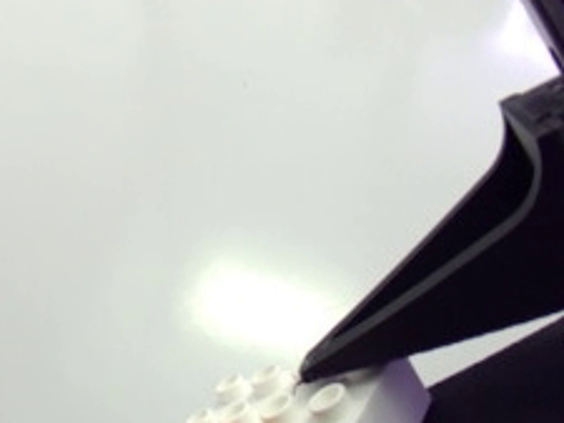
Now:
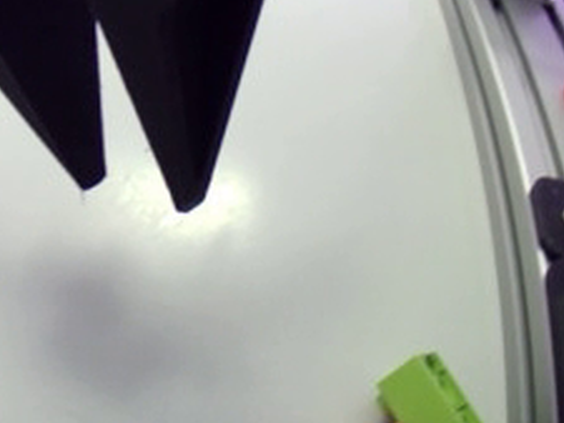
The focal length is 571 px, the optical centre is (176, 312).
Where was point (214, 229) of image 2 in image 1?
out of view
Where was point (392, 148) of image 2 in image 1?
out of view
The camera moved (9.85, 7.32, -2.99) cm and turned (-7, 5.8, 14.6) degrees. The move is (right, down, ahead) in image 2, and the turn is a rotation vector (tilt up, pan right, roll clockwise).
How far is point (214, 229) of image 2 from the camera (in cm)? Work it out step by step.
Match in image 1: out of view, so can't triangulate
Depth by eye ≈ 24.5 cm
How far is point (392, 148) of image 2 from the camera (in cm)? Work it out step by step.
Match in image 1: out of view, so can't triangulate
Depth by eye ≈ 25.9 cm
